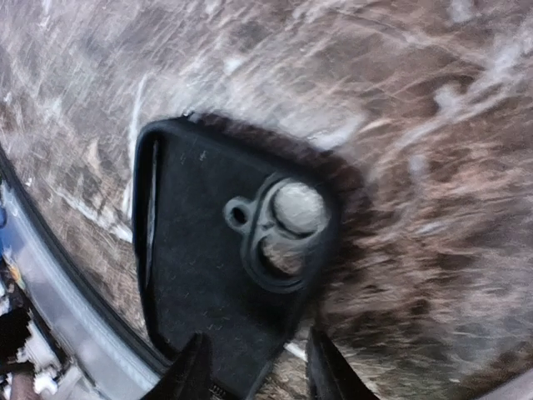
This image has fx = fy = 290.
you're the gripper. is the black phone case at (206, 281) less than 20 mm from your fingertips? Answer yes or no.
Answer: no
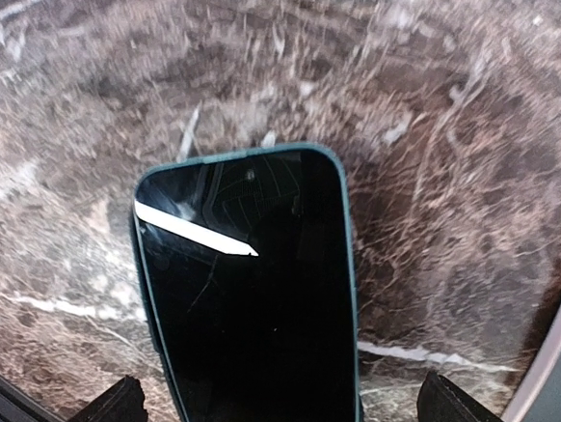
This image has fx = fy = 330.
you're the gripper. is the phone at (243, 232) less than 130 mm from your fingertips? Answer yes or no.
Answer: yes
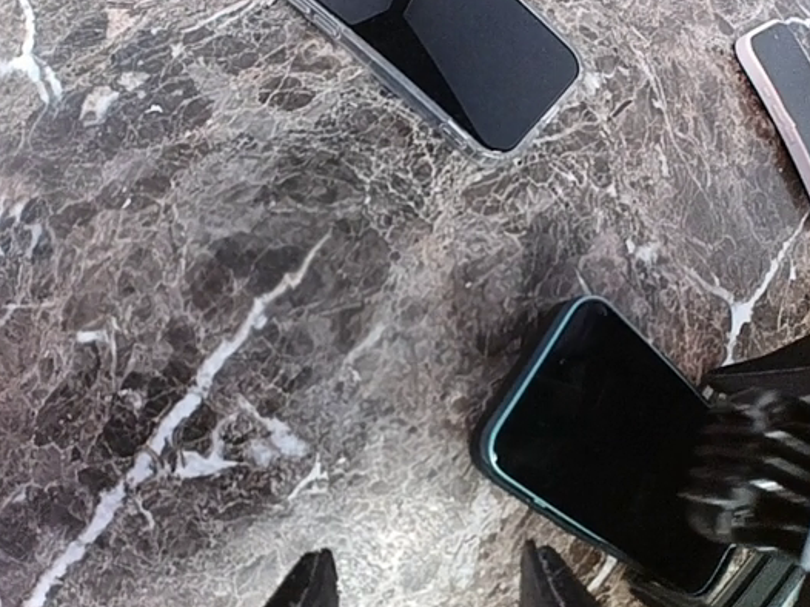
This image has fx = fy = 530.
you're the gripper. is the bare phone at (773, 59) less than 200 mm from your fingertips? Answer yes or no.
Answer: no
